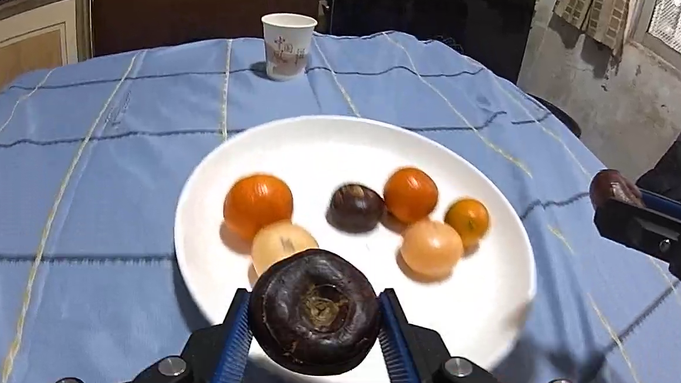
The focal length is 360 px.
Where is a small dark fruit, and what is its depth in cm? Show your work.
Pixel: (356, 208)
Edges: (329, 201), (382, 218)
Size in pixels = √((382 - 329)² + (218 - 201)²) = 56 px
Physical size ≈ 4.1 cm
Depth = focal length · physical size / size in pixels = 360 · 4.1 / 56 = 26.4 cm
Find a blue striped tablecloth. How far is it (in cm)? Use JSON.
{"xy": [85, 176], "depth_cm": 29.0}
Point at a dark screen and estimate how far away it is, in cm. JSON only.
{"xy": [431, 0], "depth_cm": 117.6}
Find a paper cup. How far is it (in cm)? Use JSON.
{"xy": [287, 47], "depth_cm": 43.1}
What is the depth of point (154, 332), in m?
0.198
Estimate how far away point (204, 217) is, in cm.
24.0
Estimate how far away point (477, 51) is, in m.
1.375
